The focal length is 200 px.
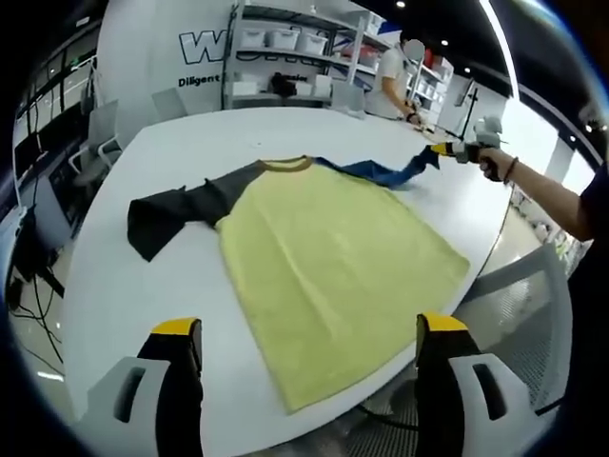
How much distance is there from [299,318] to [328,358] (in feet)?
0.177

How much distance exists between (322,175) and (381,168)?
0.165 metres

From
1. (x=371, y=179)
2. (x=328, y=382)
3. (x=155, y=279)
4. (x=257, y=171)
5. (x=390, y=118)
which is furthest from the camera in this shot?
(x=390, y=118)

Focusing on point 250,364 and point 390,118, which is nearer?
point 250,364

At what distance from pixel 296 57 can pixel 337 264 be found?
9.933ft

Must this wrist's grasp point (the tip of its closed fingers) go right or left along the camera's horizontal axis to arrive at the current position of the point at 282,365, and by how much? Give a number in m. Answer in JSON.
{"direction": "left", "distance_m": 0.023}

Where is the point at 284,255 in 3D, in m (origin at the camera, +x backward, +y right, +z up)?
(-0.259, -0.032, -0.035)

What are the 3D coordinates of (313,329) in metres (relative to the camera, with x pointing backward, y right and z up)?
(-0.193, 0.005, -0.106)

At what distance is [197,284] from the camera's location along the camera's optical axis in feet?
0.683

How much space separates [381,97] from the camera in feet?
4.358

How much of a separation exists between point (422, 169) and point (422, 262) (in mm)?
278

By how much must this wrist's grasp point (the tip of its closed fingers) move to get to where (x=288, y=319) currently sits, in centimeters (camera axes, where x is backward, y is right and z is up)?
(-7.4, -1.9, -4.6)

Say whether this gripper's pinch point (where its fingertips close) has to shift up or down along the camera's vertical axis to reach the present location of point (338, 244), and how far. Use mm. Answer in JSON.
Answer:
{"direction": "up", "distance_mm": 28}

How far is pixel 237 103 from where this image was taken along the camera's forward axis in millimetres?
2034

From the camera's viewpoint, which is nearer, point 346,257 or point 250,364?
point 250,364

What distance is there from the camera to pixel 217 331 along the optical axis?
17.4cm

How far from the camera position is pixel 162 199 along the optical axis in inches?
10.37

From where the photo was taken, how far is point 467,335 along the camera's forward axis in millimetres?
68

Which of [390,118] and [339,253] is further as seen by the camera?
[390,118]

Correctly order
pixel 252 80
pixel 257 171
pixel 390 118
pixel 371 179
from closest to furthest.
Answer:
1. pixel 257 171
2. pixel 371 179
3. pixel 390 118
4. pixel 252 80

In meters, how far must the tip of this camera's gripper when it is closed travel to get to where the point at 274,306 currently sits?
0.096

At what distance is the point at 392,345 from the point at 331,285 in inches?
4.13

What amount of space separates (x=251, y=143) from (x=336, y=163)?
0.252m

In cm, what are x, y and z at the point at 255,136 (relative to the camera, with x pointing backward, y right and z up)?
(-58.1, -17.0, 29.1)

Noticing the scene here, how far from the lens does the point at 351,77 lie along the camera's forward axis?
2.031 m

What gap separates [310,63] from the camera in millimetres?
2234

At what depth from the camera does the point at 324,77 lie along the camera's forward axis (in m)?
2.019
